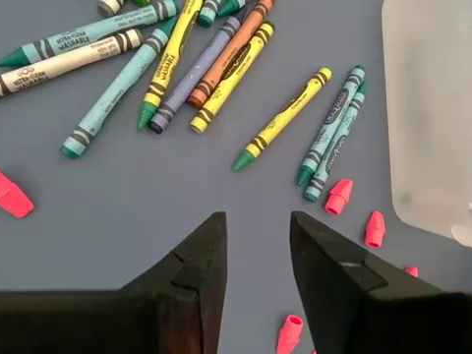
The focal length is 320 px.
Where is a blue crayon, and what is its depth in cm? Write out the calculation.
Pixel: (79, 141)
Edge pixels: (66, 155), (176, 18)
Apparent size = sqrt((176 - 66)^2 + (155 - 18)^2) = 176 px
True size: about 9.2 cm
Depth = focal length * true size / apparent size = 320 * 9.2 / 176 = 16.7 cm
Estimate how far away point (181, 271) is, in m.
0.066
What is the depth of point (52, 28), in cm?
15.6
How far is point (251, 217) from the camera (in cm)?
19.2
